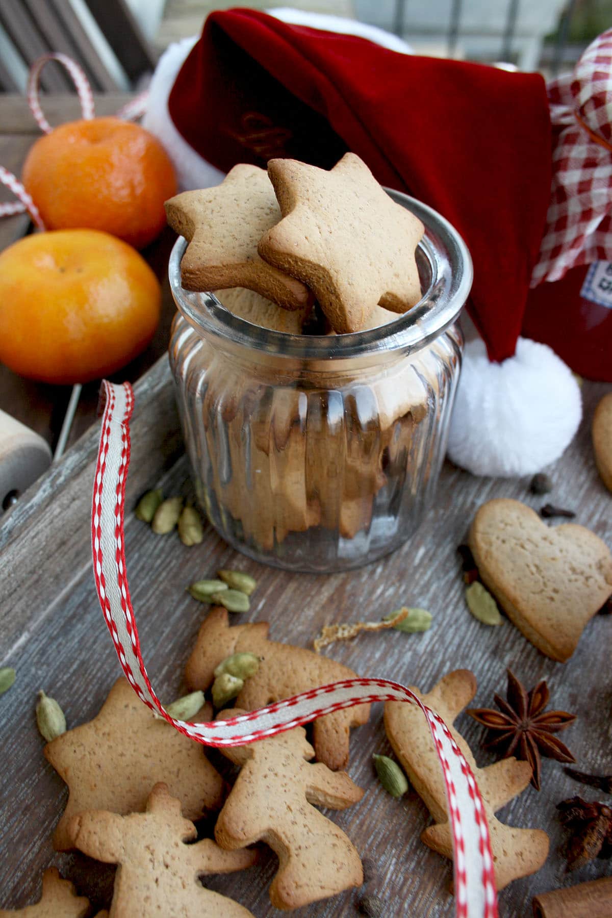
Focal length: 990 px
The glass jar is at a depth of 0.339 meters.
Pixel x=416, y=655 is at a depth of 0.370 meters.
The star-shaped cookie at x=344, y=239 is at a depth of 0.308 meters.
The white pom pom on hat at x=514, y=411 is at a depth of 0.401 meters.
The mandarin orange at x=101, y=178 is at a depth of 0.453 meters.
The red santa hat at x=408, y=152 is at a depth of 0.377 meters.
In this image, pixel x=508, y=264 is behind pixel x=565, y=749 by roughly 0.054 meters.
Measured in 3D, the distance from the glass jar at x=321, y=417 to the star-shaped cookie at x=344, y=239 is 0.063 meters.
